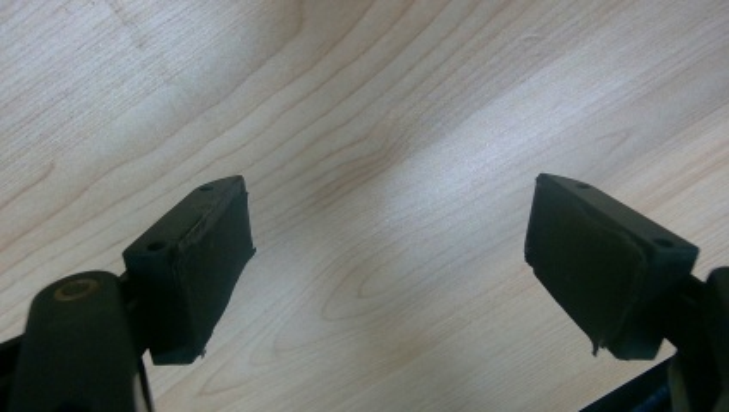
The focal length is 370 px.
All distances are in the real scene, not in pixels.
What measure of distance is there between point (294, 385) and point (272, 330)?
33 mm

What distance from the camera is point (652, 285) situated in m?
0.069

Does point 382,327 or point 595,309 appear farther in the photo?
point 382,327

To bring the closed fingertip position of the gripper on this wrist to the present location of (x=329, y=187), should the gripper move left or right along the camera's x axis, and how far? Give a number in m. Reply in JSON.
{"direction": "left", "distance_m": 0.021}

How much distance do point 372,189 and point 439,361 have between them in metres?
0.098

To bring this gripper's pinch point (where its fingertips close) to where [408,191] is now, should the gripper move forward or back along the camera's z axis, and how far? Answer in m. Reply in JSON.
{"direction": "forward", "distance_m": 0.070}

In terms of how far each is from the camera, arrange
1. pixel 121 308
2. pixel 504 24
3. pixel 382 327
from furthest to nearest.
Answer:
pixel 382 327, pixel 504 24, pixel 121 308

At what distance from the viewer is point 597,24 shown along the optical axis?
0.552 ft

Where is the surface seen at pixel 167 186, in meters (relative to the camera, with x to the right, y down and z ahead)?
(-0.090, -0.009, 0.170)

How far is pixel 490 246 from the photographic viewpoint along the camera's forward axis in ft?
0.608

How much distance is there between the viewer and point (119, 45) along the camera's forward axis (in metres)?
0.157

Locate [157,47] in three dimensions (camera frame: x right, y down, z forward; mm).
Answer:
(-89, -68, 158)

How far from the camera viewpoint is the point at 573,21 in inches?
6.58

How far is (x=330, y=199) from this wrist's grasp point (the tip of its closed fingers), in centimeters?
7.1

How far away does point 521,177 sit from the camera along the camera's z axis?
180 mm

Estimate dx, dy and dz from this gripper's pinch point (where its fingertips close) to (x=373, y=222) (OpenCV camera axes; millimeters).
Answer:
(0, 12, 72)

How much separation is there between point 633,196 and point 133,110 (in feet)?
0.787

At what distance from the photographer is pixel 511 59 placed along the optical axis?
0.169m

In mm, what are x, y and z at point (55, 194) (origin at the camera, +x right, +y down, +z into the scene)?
(-140, -5, 168)

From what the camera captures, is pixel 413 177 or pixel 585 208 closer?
pixel 585 208

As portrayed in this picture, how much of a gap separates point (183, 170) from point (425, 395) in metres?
0.167

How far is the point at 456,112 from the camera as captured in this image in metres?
0.172

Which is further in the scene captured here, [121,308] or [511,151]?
[511,151]

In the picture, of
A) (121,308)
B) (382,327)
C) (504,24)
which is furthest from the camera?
(382,327)

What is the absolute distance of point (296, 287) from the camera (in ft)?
0.601

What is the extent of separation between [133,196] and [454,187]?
5.88 inches

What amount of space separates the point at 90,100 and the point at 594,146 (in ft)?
0.759
